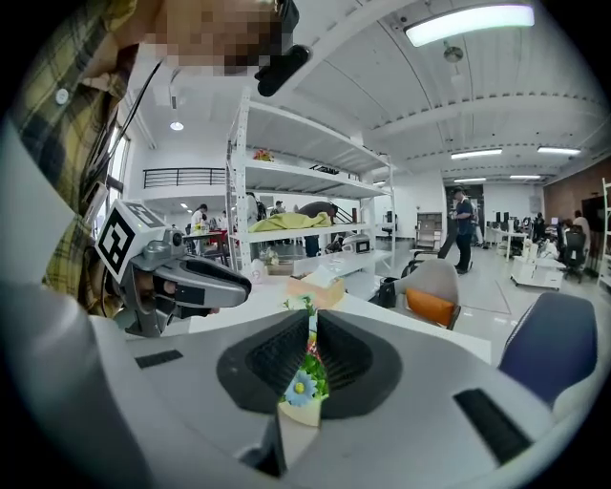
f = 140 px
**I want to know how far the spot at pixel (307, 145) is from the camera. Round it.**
Roughly 1.32 m.

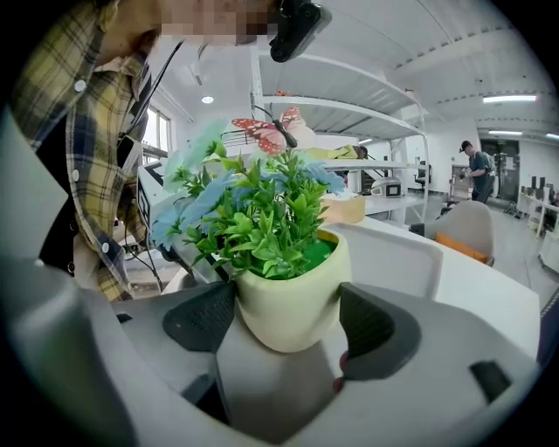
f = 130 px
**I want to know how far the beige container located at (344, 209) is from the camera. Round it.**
Roughly 0.38 m.

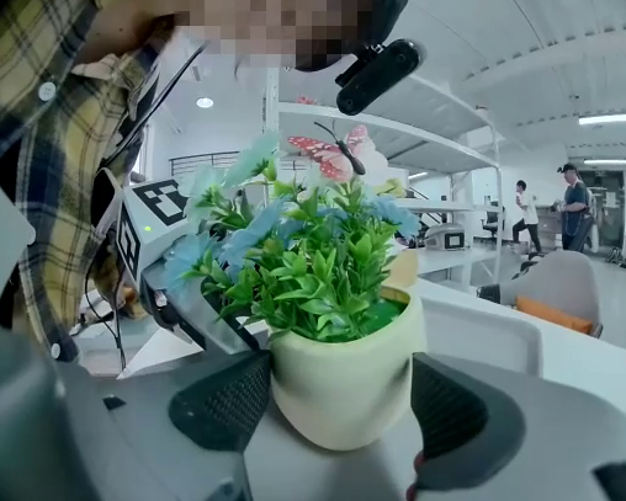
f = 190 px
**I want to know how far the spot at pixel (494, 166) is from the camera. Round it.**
Roughly 1.19 m.

